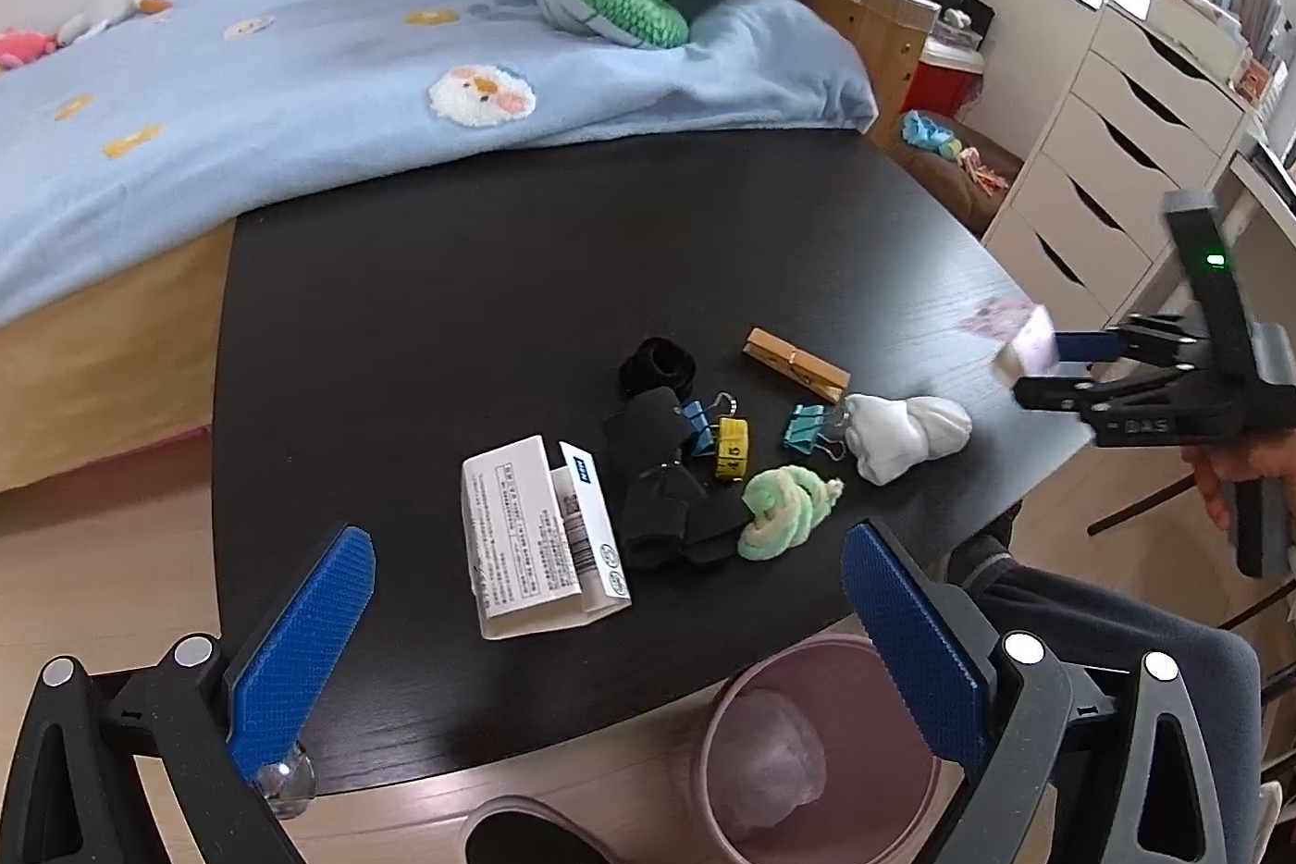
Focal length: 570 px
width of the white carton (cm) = 5.4
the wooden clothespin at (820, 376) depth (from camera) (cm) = 29.3
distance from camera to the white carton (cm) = 19.5
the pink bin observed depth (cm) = 44.8
